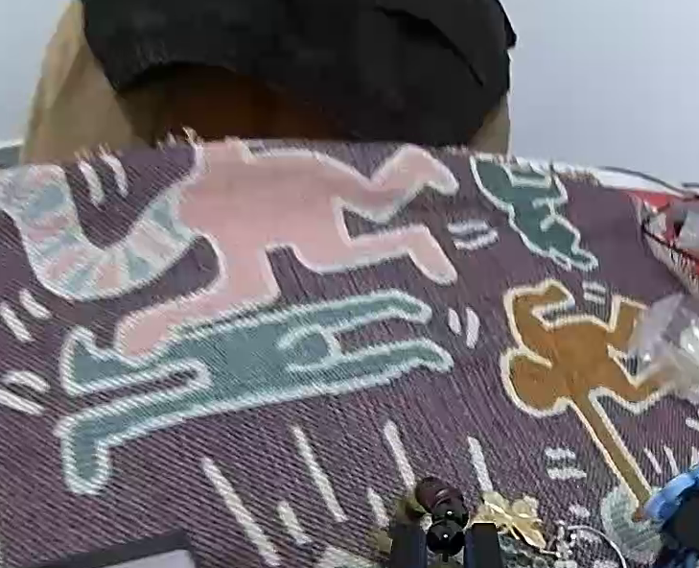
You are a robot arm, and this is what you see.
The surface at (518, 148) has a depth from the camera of 1283 millimetres.
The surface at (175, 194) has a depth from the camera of 369 millimetres.
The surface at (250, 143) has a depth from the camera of 388 millimetres.
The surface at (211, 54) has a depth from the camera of 489 millimetres.
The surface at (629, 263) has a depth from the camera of 488 millimetres.
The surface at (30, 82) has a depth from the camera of 1375 millimetres.
